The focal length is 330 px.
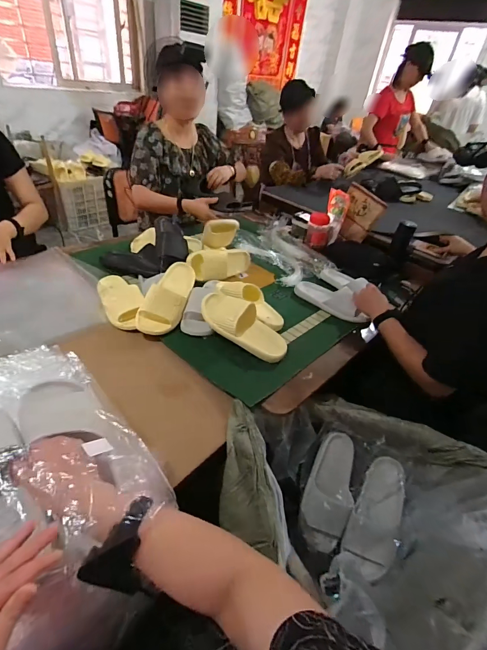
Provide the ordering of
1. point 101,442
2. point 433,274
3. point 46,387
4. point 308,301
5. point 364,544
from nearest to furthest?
point 101,442, point 46,387, point 364,544, point 308,301, point 433,274

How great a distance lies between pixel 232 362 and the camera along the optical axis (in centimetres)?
84.5

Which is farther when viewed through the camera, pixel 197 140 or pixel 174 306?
pixel 197 140

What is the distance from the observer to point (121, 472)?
47.4cm

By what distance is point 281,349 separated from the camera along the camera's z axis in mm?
850

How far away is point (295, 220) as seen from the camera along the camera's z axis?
1.665 metres

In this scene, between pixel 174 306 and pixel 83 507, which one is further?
pixel 174 306

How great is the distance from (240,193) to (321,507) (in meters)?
2.405

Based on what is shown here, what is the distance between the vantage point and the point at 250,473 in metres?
0.659

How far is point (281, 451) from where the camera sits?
2.676 ft

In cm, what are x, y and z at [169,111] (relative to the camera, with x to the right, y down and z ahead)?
(-32.5, -93.0, 143.8)

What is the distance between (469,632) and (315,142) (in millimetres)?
2586

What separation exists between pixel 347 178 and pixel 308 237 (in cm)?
80.9

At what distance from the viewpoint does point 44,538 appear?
34.1cm

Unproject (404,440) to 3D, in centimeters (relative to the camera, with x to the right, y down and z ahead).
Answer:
(38.5, 27.6, 78.8)

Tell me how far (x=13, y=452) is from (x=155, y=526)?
0.199 m

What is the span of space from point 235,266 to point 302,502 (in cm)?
77.3

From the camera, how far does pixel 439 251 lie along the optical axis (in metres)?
1.483

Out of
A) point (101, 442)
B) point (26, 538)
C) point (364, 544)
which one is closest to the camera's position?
point (26, 538)

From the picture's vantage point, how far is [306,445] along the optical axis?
815 mm

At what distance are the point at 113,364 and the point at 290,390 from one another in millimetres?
427

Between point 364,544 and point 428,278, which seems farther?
point 428,278

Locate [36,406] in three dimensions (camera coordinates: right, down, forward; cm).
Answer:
(-31.5, 12.4, 50.1)
